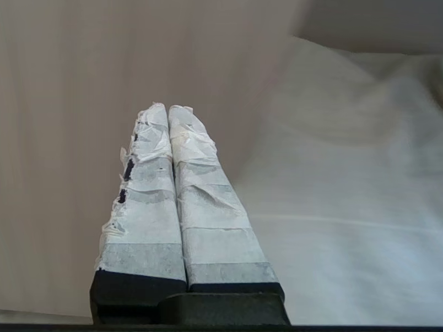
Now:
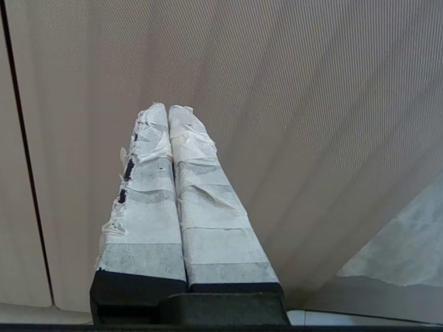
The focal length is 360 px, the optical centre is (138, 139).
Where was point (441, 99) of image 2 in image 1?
[203, 73]
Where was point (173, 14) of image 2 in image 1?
out of view
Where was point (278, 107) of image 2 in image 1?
[45, 84]
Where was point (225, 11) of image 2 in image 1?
out of view
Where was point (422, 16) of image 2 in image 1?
out of view
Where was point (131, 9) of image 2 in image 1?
out of view
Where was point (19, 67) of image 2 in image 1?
out of view
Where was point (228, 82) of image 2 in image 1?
out of view
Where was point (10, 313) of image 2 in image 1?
out of view
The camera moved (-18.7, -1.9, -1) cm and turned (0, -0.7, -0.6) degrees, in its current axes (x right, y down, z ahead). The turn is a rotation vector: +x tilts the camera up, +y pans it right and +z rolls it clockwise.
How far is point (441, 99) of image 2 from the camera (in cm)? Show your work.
Match in image 1: (203, 73)
Lens distortion: small
With the camera's turn undone = (203, 73) rotated by (0, 0.7, 0.6) degrees = (208, 74)
Disparity in x = 208 - 441 = -233 px
Pixels from centre = 208 - 138 = 70 px
Depth = (focal length · move right - pixels from centre · move ahead) / disparity = (360 · (-18.7) - 70 · (-1)) / (-233) = (-6732 - (-70)) / (-233) = -6662 / (-233) = 28.6 cm
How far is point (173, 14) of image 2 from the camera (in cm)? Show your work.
Match in image 1: out of view, so can't triangulate
Depth ≈ 24.7 cm
